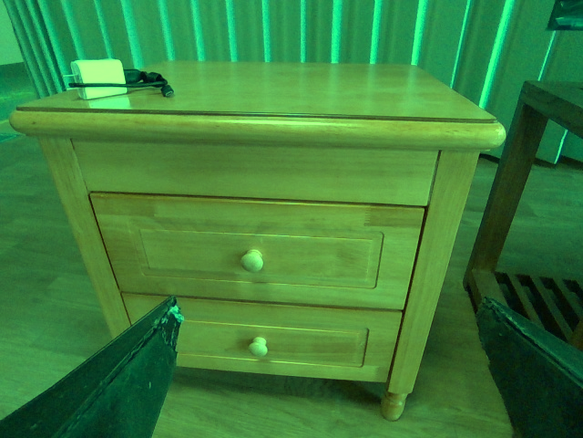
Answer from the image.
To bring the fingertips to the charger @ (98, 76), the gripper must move 21.5 cm to the left, 1.4 cm up and 33.3 cm forward.
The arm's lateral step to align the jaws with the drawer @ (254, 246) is 5.2 cm to the left.
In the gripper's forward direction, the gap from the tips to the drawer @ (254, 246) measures 27.4 cm.
